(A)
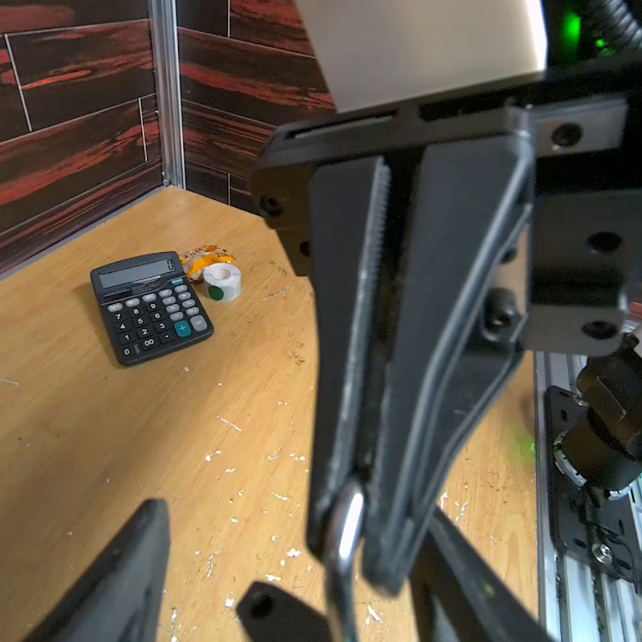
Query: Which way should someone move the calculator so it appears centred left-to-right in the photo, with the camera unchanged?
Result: right
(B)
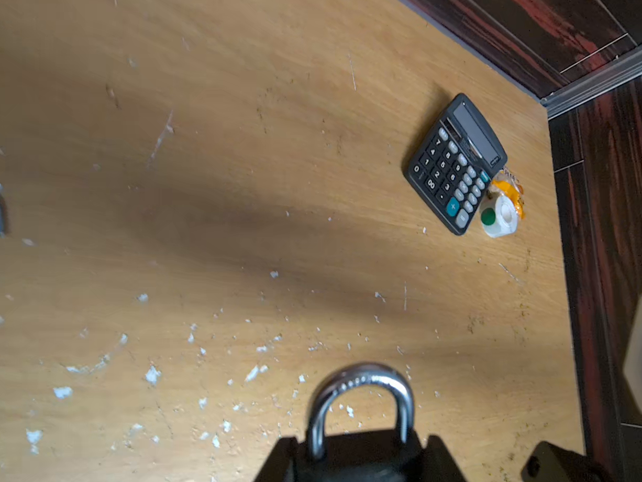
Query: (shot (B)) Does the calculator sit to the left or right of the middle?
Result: right
